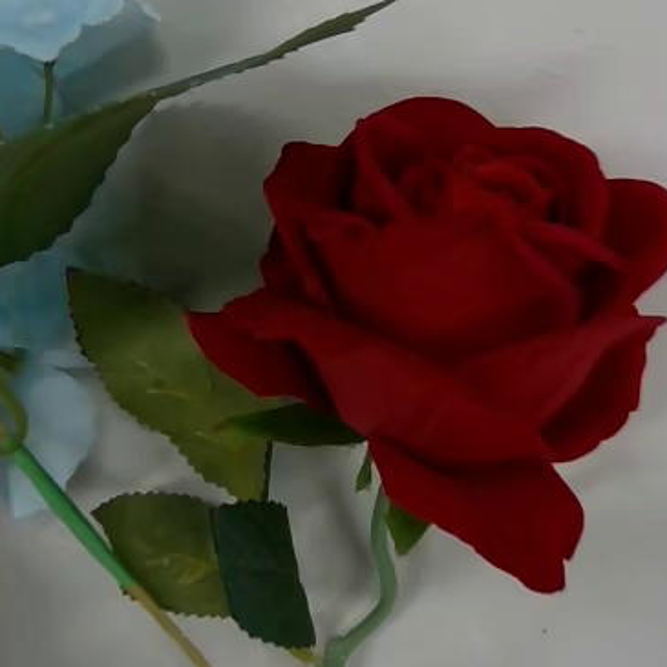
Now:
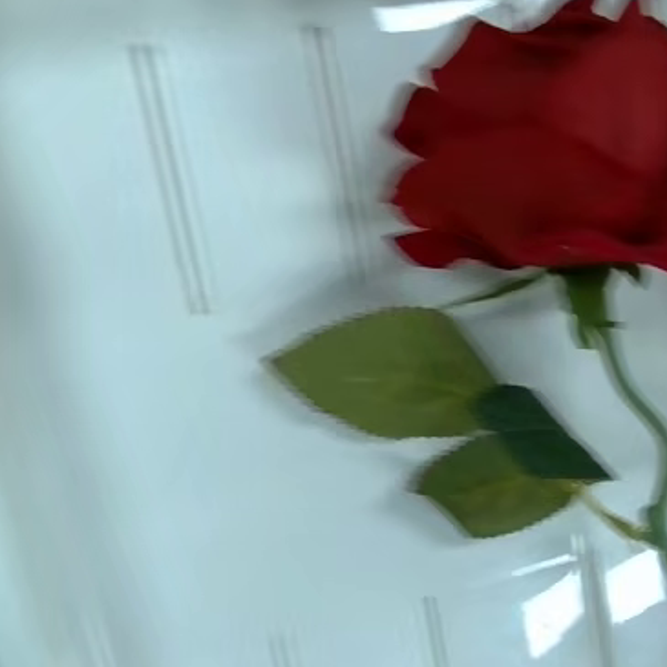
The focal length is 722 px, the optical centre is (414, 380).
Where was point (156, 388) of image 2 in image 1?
out of view
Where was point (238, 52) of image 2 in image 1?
out of view
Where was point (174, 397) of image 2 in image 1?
out of view
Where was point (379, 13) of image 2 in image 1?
out of view
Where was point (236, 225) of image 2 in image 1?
out of view
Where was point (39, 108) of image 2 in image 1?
out of view
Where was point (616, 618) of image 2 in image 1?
out of view
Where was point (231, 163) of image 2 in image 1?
out of view
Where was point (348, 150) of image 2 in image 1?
out of view
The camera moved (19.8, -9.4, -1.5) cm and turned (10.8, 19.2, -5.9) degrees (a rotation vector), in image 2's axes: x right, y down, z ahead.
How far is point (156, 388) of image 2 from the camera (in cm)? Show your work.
In image 1: out of view, so can't triangulate
Depth by eye ≈ 20.7 cm
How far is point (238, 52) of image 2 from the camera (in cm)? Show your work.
In image 1: out of view, so can't triangulate
Depth by eye ≈ 20.1 cm
